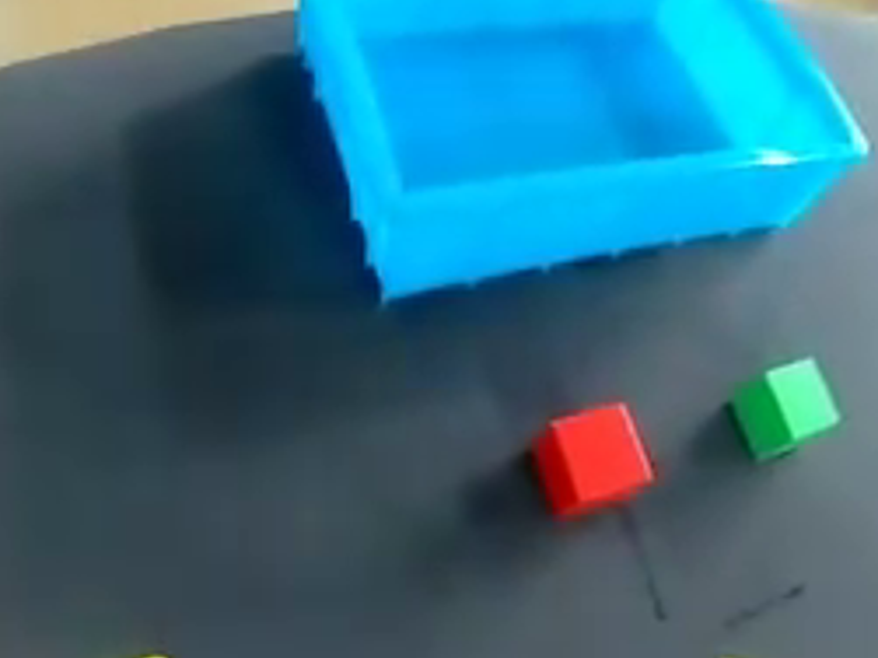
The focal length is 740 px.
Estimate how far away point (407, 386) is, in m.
0.282
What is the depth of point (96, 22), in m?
1.237
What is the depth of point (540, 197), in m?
0.241
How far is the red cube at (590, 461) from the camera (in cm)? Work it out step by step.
True size ≈ 3.4 cm
Endpoints: (578, 415), (604, 509)
Size in the image = √((604 − 578)² + (509 − 415)²) = 98 px
Depth = focal length × true size / size in the image = 740 × 3.4 / 98 = 25.7 cm
